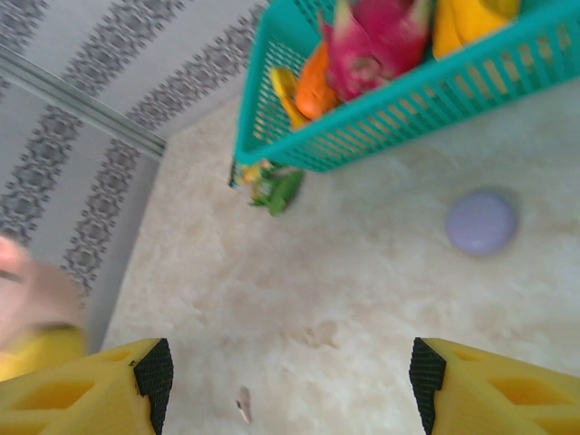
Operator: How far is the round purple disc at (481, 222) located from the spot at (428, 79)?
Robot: Estimated: 11.2 centimetres.
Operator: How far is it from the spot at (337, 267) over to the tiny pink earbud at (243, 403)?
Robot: That's roughly 17.3 centimetres.
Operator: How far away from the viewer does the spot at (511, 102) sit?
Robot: Roughly 30.0 centimetres.
